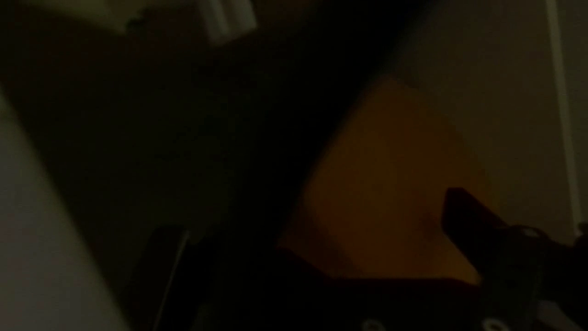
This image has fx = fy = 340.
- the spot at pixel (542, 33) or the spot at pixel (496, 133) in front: The spot at pixel (542, 33)
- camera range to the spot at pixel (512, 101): 16.0 cm
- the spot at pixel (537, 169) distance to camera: 16.3 cm
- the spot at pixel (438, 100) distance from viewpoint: 18.5 cm
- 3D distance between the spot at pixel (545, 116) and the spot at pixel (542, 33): 3.6 cm
